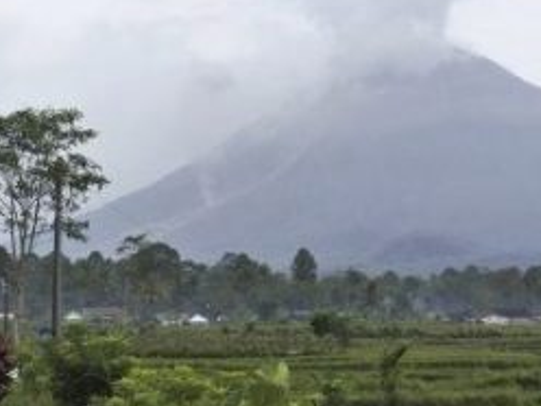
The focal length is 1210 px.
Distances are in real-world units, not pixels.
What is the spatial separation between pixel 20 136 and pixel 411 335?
43.5 meters

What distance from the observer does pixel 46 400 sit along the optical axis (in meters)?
17.9

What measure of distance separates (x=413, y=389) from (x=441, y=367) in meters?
9.78

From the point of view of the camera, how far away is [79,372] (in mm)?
14432

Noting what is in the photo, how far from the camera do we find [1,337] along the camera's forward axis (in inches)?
830

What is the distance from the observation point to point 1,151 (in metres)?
32.8

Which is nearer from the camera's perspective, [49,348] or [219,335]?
[49,348]

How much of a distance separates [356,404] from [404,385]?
22.1ft

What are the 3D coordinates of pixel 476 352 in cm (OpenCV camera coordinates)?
(776, 565, 4635)

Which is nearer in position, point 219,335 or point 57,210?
point 57,210

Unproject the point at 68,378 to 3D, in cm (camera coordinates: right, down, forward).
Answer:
(-245, 214, 1458)

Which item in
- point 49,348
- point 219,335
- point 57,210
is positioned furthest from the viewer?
point 219,335

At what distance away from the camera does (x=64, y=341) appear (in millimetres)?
15377

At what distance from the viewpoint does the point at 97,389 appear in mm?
14308

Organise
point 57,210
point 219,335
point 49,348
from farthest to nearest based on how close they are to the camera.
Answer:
point 219,335 → point 57,210 → point 49,348

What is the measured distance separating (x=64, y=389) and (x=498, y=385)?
18128mm

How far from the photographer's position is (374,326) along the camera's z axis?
7833 centimetres

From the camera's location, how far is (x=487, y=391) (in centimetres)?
2818

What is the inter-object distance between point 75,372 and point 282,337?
50.5 m

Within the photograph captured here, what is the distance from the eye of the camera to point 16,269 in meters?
34.1

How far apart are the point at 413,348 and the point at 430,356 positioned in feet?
34.2

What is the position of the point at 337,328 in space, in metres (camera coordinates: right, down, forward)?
(3.13, 5.94, 57.64)
